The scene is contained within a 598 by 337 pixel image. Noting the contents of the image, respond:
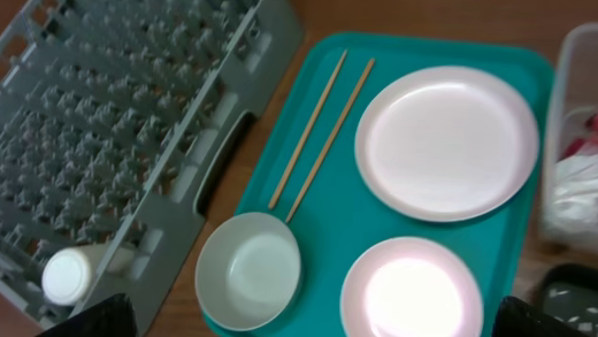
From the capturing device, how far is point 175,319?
44.5 cm

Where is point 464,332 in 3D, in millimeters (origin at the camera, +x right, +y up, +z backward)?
(141, -140, -307)

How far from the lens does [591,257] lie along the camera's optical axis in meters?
0.33

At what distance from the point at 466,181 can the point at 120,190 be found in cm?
45.8

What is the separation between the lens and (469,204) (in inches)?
14.54

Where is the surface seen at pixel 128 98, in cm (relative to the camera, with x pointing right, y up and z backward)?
(-27.4, 11.3, -61.2)

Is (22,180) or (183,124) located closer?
(183,124)

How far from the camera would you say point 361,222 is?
0.41m

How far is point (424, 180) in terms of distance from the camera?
40.1cm

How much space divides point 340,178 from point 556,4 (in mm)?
337

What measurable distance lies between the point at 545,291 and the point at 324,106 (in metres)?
0.32

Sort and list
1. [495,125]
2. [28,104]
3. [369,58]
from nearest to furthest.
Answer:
[495,125]
[369,58]
[28,104]

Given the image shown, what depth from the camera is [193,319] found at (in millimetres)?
436

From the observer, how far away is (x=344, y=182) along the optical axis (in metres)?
0.44

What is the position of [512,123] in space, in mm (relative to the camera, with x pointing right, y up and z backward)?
(226, 47, -385)

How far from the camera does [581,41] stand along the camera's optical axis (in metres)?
0.33

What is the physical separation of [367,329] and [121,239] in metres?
0.26

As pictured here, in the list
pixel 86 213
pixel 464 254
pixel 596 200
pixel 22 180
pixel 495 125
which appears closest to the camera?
pixel 596 200

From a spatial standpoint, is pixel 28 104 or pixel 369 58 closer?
pixel 369 58

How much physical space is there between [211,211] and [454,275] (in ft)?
1.00

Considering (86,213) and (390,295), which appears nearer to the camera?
(390,295)

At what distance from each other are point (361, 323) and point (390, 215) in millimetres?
119

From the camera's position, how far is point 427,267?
35.1 centimetres
